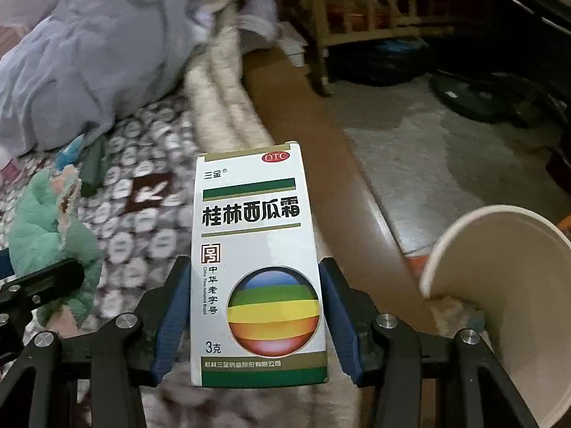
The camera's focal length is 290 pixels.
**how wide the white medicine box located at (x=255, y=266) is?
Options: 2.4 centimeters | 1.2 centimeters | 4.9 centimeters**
4.9 centimeters

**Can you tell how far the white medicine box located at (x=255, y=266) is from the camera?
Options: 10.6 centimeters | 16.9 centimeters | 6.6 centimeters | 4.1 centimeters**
10.6 centimeters

